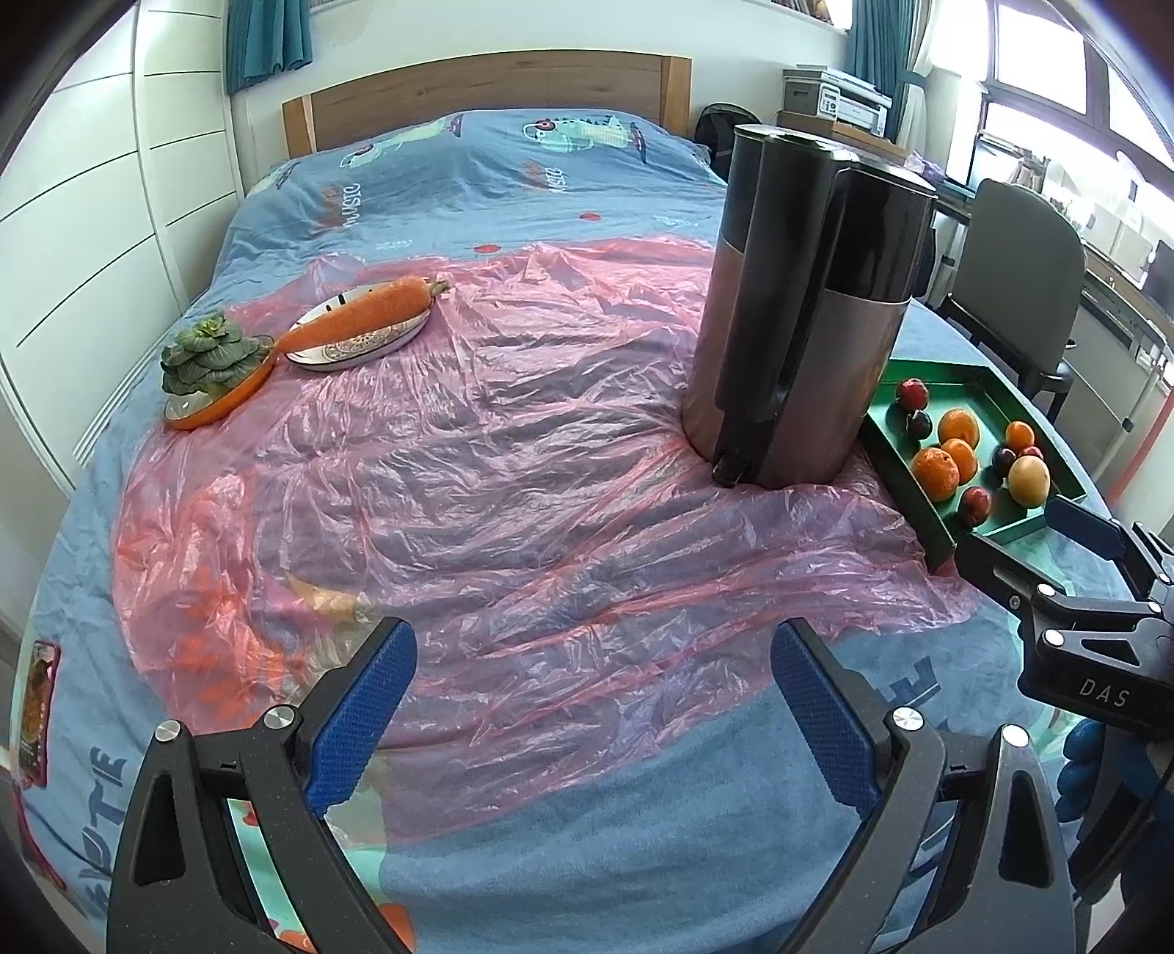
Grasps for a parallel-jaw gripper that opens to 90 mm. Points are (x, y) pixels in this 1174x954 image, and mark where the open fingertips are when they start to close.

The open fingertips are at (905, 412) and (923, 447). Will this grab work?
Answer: Yes

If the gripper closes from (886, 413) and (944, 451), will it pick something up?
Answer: No

